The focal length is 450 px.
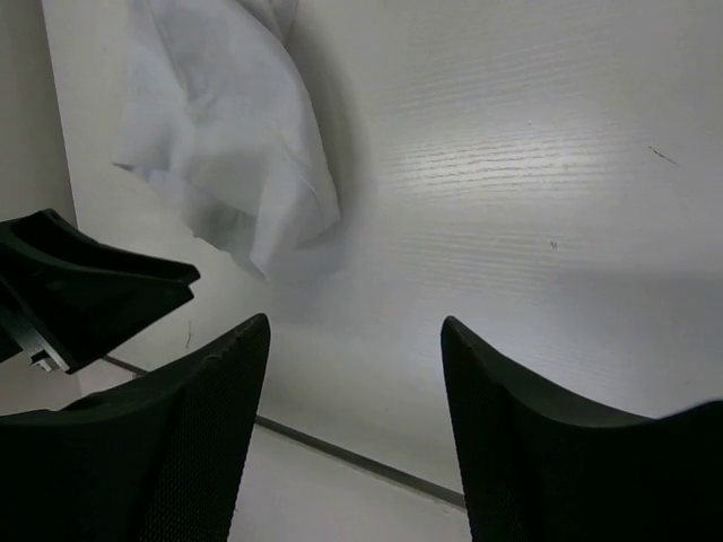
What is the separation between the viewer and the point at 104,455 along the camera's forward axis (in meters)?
0.059

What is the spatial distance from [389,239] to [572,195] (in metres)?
0.132

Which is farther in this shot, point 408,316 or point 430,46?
point 408,316

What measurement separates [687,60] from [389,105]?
0.575 feet

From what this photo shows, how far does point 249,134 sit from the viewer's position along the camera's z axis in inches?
14.04

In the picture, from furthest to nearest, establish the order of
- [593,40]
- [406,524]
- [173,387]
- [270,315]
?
[270,315] > [406,524] > [593,40] > [173,387]

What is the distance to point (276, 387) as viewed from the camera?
17.54 inches

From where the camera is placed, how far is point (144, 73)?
0.412m

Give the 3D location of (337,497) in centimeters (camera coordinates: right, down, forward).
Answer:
(-3.2, 21.4, 41.0)

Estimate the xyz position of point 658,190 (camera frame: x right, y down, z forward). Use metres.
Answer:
(0.151, -0.041, 0.232)

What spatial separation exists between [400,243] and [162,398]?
26.1 centimetres

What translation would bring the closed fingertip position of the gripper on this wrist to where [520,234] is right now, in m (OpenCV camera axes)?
(0.099, -0.040, 0.129)

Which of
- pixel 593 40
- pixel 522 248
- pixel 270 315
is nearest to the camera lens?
pixel 593 40

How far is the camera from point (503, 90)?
269 millimetres

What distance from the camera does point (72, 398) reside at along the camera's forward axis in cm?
73.6

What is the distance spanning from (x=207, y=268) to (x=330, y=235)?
0.184m

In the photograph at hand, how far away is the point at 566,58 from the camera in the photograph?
0.246m

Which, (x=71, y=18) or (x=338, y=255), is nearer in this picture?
(x=338, y=255)

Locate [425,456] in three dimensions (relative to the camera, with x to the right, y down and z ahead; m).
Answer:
(0.043, 0.150, 0.350)

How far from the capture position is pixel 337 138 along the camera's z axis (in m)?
0.348

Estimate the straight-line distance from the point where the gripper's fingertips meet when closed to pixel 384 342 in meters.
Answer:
0.211

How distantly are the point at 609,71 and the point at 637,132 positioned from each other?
0.036m

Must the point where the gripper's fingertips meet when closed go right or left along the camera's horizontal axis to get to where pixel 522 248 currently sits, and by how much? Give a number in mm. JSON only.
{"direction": "right", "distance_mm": 101}

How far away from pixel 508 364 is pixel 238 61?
1.075ft

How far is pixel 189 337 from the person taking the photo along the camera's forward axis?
52.7 centimetres

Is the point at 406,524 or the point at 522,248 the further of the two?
the point at 406,524

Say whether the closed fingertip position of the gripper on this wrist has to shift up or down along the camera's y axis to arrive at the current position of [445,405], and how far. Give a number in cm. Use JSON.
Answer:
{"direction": "down", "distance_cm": 8.4}
